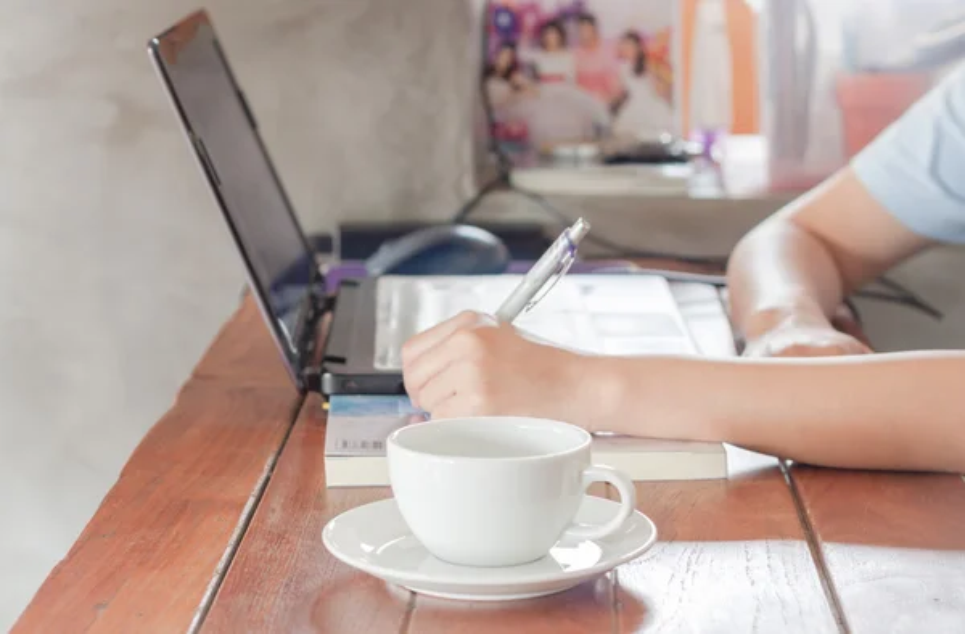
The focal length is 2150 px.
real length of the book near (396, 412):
205 mm
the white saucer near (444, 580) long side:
140 mm
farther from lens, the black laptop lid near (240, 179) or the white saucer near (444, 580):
the black laptop lid
